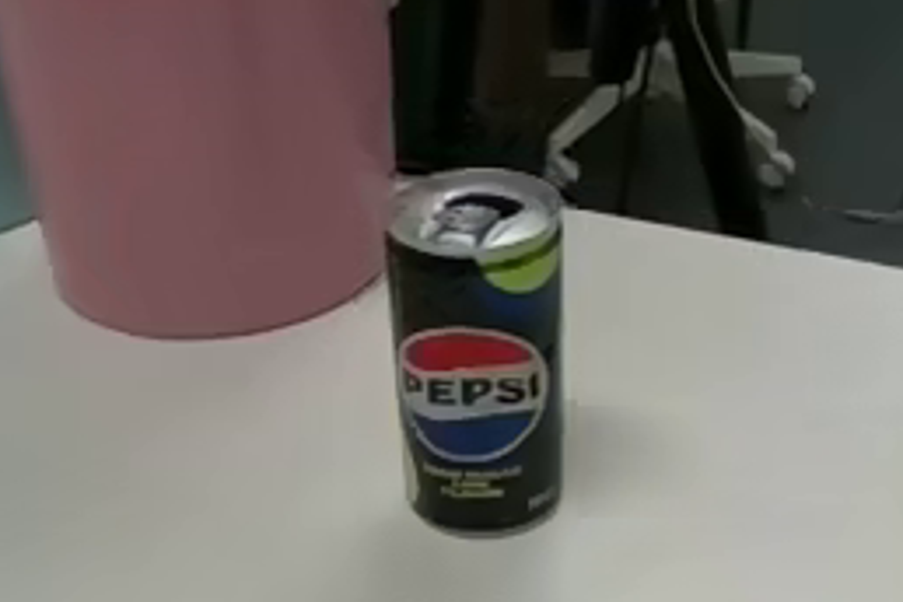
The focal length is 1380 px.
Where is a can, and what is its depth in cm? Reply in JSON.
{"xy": [477, 281], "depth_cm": 38.3}
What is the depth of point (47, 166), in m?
0.518
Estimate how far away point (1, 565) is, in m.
0.430
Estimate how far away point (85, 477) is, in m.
0.466
